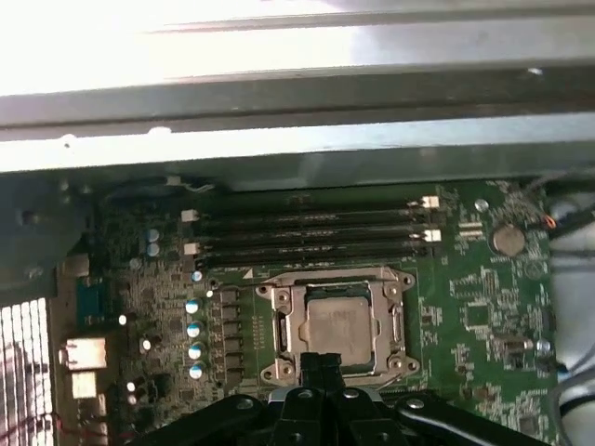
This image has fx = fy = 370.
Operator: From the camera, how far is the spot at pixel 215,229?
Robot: 23.7 centimetres
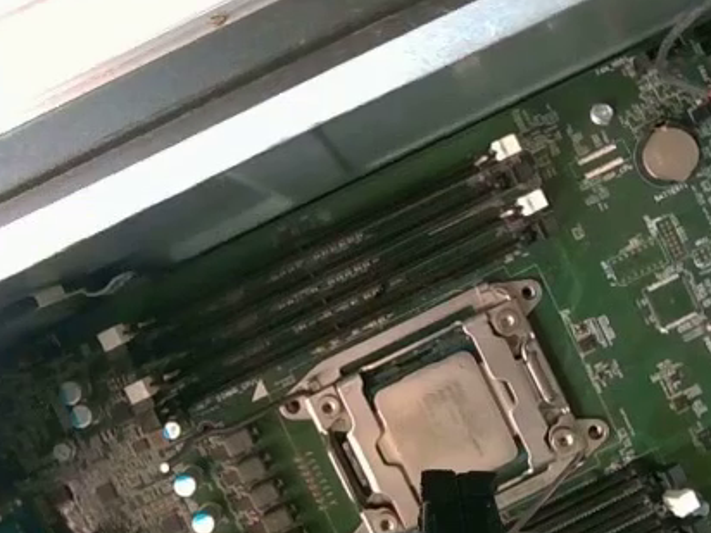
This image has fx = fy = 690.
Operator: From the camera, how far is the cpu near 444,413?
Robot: 23.8 centimetres
